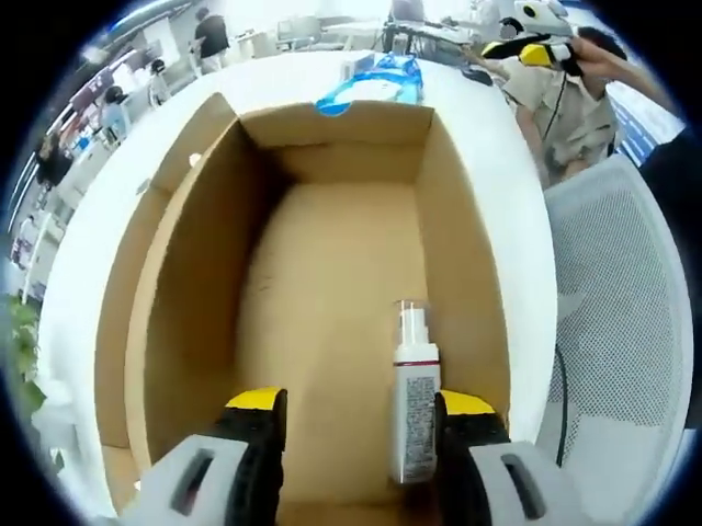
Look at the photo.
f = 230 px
pixel x=182, y=402 z-depth:
9.0 cm
pixel x=536, y=215 z-depth:
20.9 cm
line length pixel x=536, y=215 to pixel x=228, y=378:
35.1 cm
camera-to-pixel x=391, y=197 distance:
19.9 cm
pixel x=353, y=113 z-depth:
13.4 cm
pixel x=327, y=464 distance from lens:
12.6 cm
pixel x=228, y=378 camera range:
14.2 cm
